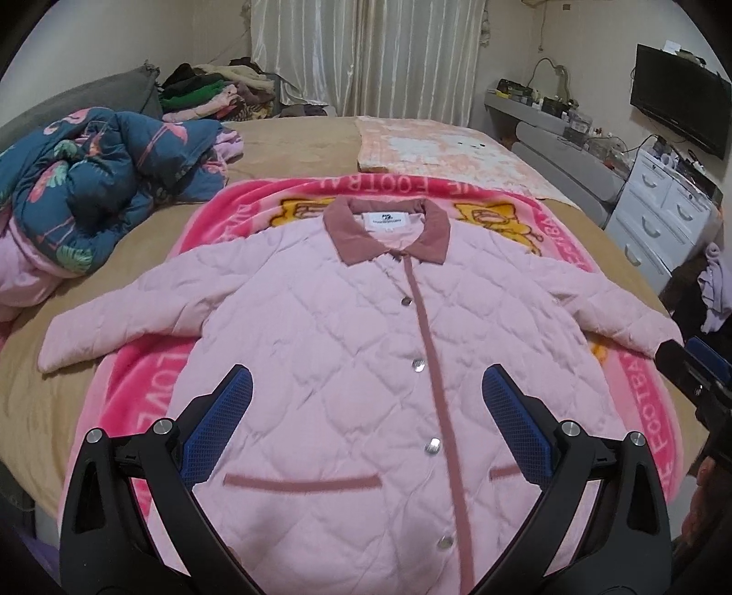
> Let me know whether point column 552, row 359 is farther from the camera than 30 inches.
nope
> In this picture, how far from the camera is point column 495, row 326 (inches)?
Looking through the camera, point column 495, row 326 is about 13.6 inches away.
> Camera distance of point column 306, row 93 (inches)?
Point column 306, row 93 appears at a camera distance of 83.0 inches.
